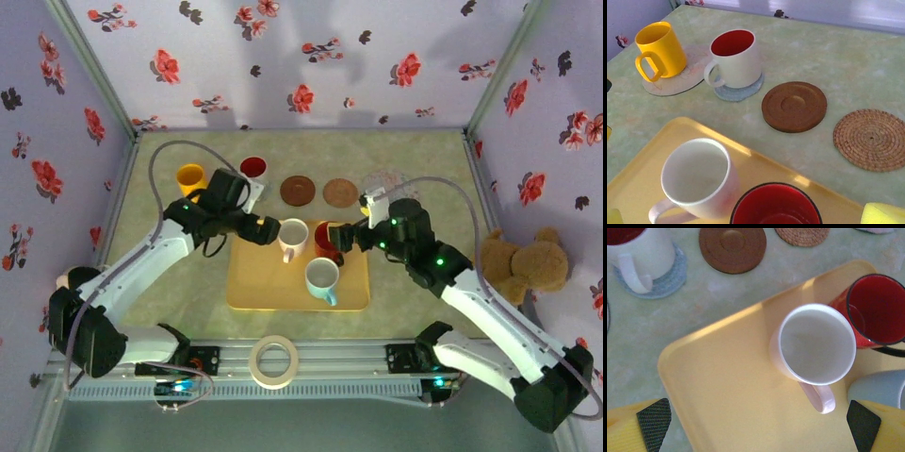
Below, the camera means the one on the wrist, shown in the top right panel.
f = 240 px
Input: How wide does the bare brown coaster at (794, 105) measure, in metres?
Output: I'd put it at 0.108 m.
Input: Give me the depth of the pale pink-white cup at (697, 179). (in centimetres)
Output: It's about 32.9 cm away.
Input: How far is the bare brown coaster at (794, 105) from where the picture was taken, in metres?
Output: 0.417 m or so.
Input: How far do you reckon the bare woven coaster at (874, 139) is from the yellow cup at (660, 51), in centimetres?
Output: Roughly 41.7 cm in a straight line.
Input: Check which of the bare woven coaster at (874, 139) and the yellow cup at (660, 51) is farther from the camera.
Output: the yellow cup
